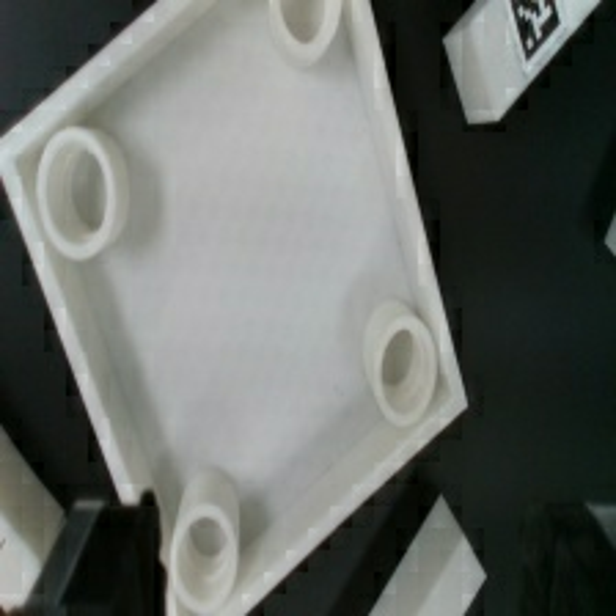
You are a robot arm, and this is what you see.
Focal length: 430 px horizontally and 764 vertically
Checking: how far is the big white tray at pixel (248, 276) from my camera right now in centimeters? 23.0
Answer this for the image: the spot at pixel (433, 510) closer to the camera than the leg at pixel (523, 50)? No.
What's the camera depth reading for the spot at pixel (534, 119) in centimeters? 24.9
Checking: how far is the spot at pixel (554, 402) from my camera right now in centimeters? 26.9
